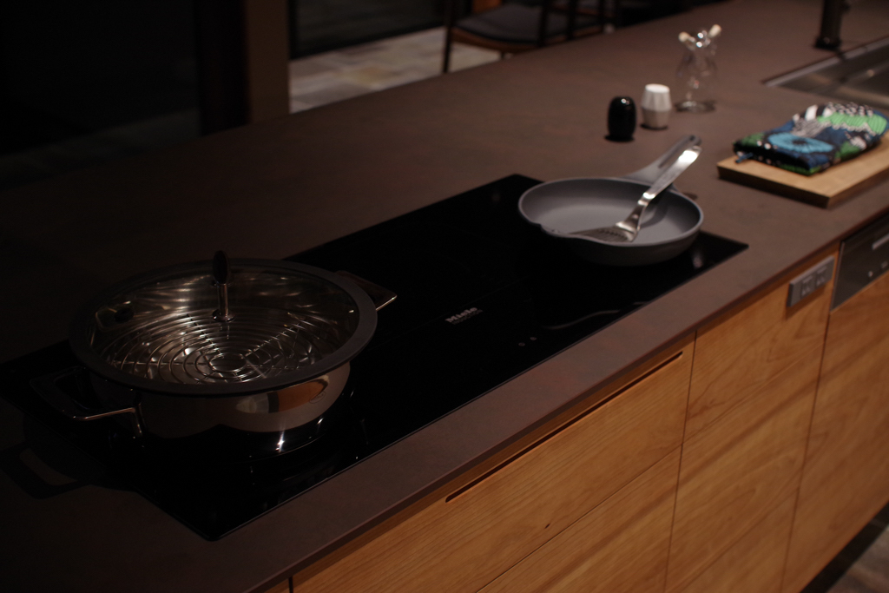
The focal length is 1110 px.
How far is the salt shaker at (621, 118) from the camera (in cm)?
202.1
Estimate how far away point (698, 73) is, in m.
2.151
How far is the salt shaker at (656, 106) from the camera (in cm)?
209.3
